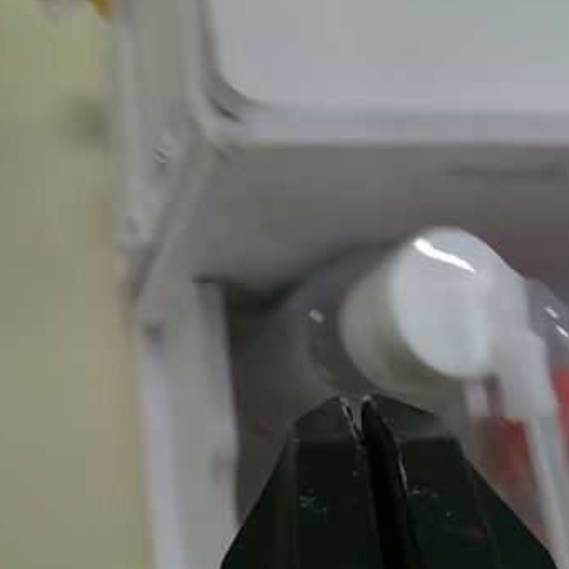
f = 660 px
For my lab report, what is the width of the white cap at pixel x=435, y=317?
3.1 centimeters
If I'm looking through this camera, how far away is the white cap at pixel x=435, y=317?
10.0 centimeters
